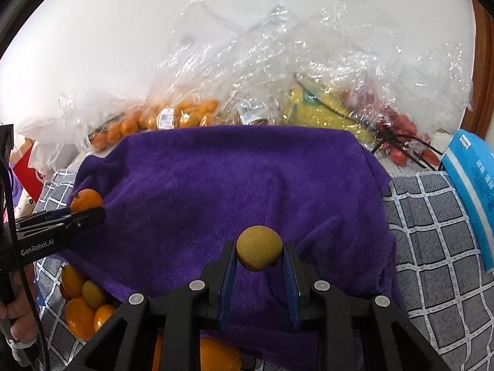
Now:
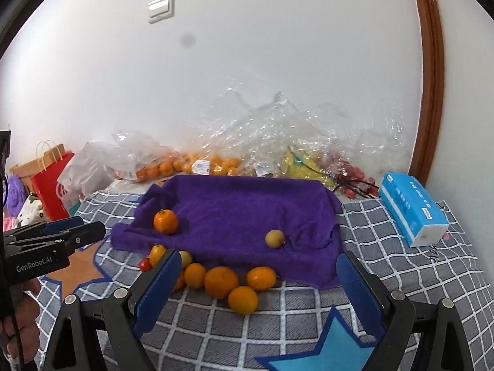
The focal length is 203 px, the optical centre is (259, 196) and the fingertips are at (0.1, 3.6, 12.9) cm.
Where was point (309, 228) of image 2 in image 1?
[331, 233]
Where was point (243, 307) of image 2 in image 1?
out of view
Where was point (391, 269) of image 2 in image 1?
[462, 327]
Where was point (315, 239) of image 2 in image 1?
[342, 261]
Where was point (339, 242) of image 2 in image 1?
[393, 277]
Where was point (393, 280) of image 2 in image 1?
[461, 350]
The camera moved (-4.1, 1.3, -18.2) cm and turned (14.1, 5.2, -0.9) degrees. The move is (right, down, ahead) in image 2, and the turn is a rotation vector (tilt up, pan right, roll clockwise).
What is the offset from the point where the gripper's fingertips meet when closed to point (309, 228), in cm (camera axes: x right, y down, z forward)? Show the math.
In image 1: (331, 233)
Lens distortion: small
Corrected for the turn = (331, 233) rotated by (-14.1, -5.2, 0.9) degrees = (315, 287)
Shift in y = 287 - 228 = 59 px
Pixels from centre = 287 - 196 = 91 px
Depth = (focal length * move down - pixels from centre * move ahead) / shift = (203 * 1.3 - 91 * (-18.2)) / 59 = (263.9 - (-1656.2)) / 59 = 1920.1 / 59 = 32.5 cm
Right of the camera ≈ 8.3 cm
Down from the camera ≈ 5.3 cm
From the fingertips = (right, down, depth) - fingertips = (8.3, 5.3, 32.5) - (0.1, 3.6, 12.9) = (8.2, 1.7, 19.6) cm
Would closing now pinch that exact spot? no
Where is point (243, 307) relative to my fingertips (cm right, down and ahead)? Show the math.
In image 1: out of view, so can't triangulate
Estimated depth ≈ 20.2 cm
Right of the camera ≈ -1.7 cm
Down from the camera ≈ 12.4 cm
From the fingertips = (right, down, depth) - fingertips = (-1.7, 12.4, 20.2) - (0.1, 3.6, 12.9) = (-1.8, 8.8, 7.3) cm
Would closing now pinch that exact spot? no
